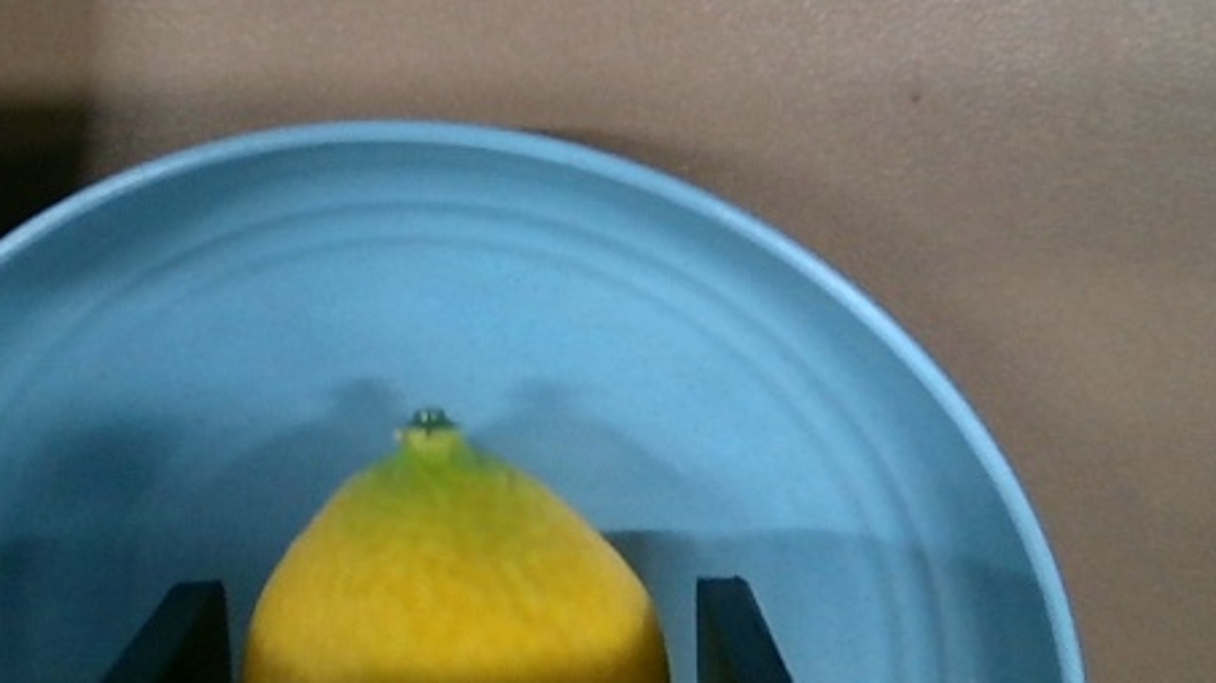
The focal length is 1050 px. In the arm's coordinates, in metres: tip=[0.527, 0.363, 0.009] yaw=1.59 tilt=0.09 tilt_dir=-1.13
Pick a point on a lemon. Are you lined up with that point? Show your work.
Lemon: at (461, 660)
Spot straight below the gripper: (462, 611)
Gap right in the image ~ 0.006 m
Gap up in the image ~ 0.018 m, ignoring height (the point only appears below the landing spot because of the viewpoint)
Image right, in the arm's axes = (cos(yaw), sin(yaw)) = (cos(1.59), sin(1.59)) = (-0.019, 1.000)
Image up, in the arm's axes = (-sin(yaw), cos(yaw)) = (-1.000, -0.019)
Move = gap right * image right + gap up * image up = 0.006 * (-0.019, 1.000) + 0.018 * (-1.000, -0.019) = (-0.018, 0.006) m
New position = tip + move = (0.527, 0.363) + (-0.018, 0.006) = (0.509, 0.369) m
Distance to move = sqrt((-0.018)**2 + 0.006**2) = 0.019 m
Lined up (within 0.02 m)? 0.019 < 0.02, so yes
